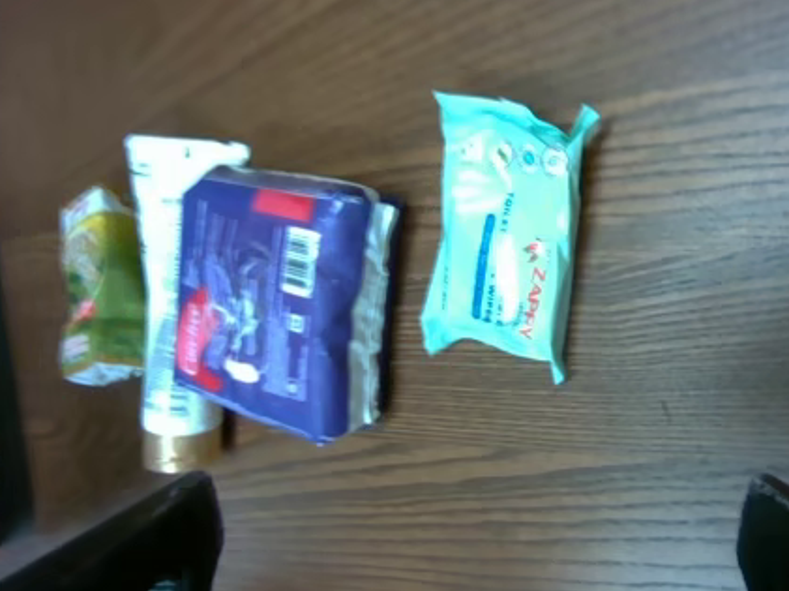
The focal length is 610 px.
If the camera pans steadily, which direction, left or right, keeps the green packet located at 100,246 in view the longest?
Left
If this photo were mirrored horizontally, which would appear on the left, the green packet located at 100,246 or the purple pack?
The purple pack
Which way, leftward or rightward in the camera's view, must the purple pack be slid to knock into the teal packet located at 501,287?
Rightward
